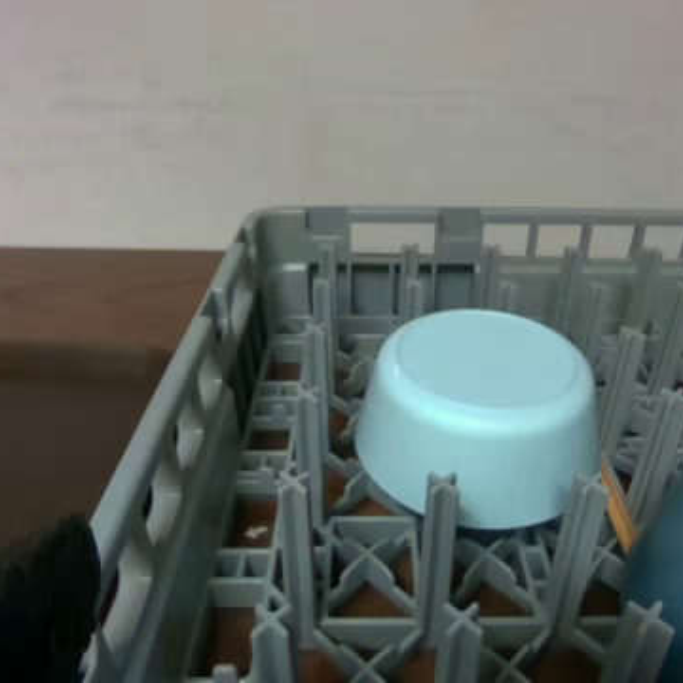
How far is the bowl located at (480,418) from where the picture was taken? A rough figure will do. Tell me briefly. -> 24 cm or so.
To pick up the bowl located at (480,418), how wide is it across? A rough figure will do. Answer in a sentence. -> I'd estimate 10 cm.
